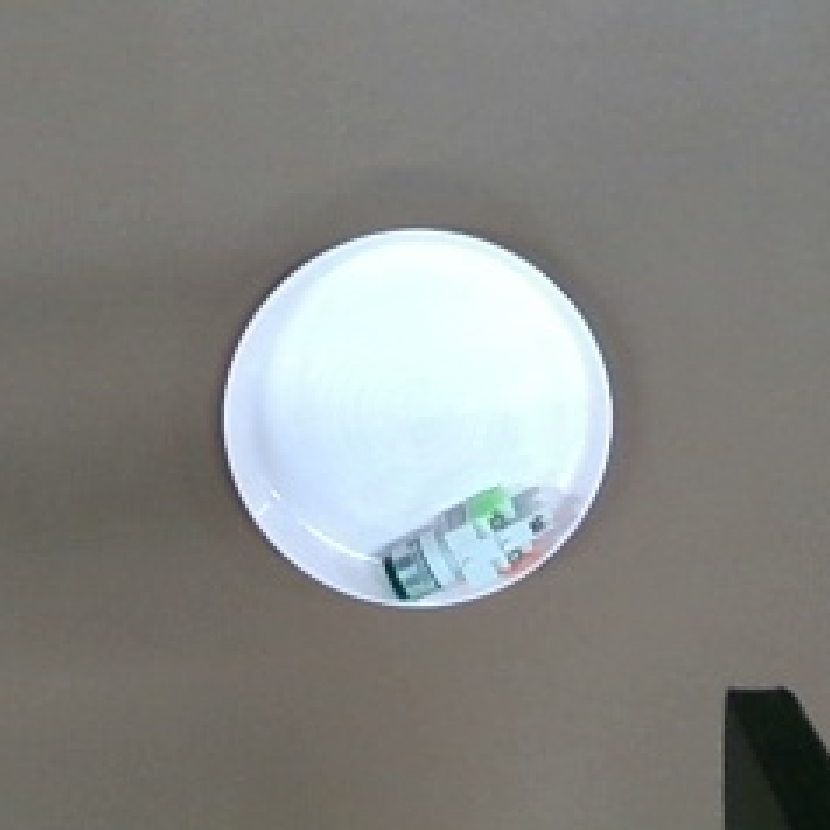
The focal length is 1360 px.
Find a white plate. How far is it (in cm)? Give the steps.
Position in the image: (376, 365)
Edge pixels: (222, 418), (614, 418)
Size in pixels = 614 - 222 = 392 px
Physical size ≈ 18.7 cm
Depth = focal length · physical size / size in pixels = 1360 · 18.7 / 392 = 64.9 cm
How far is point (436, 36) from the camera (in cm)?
63.7
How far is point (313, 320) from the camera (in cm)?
64.7
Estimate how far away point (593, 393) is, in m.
0.650
